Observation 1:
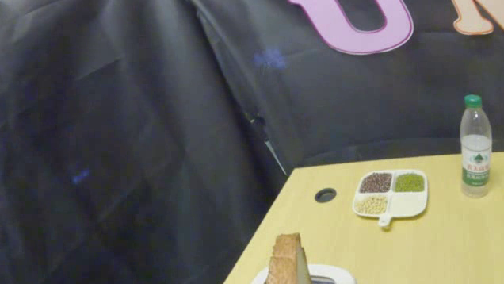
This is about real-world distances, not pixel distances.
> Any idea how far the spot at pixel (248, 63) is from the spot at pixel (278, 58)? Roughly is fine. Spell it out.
ninety-five millimetres
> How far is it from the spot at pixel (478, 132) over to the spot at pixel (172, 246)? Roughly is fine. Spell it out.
eight hundred forty-nine millimetres
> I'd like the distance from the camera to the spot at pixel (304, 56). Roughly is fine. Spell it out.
seven hundred forty-three millimetres
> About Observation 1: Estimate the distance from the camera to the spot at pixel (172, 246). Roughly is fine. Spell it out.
seven hundred eleven millimetres
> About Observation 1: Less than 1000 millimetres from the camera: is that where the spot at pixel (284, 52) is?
yes
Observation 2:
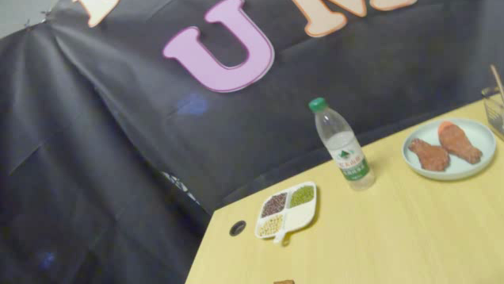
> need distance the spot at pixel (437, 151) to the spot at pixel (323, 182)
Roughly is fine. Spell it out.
two hundred ninety-nine millimetres
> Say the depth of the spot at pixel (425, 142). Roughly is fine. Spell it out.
four hundred ninety-six millimetres
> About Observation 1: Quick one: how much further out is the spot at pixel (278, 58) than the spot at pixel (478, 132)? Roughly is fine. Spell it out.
four hundred forty-six millimetres
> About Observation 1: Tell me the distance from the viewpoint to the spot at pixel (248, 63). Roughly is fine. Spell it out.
eight hundred nine millimetres
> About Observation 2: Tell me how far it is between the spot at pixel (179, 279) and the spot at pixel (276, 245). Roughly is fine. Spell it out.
five hundred thirty millimetres
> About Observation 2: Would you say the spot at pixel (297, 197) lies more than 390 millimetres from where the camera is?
yes
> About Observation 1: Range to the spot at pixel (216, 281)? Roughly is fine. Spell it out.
seven hundred seventy-eight millimetres
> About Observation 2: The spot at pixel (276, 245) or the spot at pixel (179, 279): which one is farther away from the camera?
the spot at pixel (179, 279)
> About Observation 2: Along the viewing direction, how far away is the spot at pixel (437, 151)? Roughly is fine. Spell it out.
four hundred forty-six millimetres
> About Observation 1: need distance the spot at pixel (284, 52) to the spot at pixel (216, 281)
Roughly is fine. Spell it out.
nine hundred one millimetres
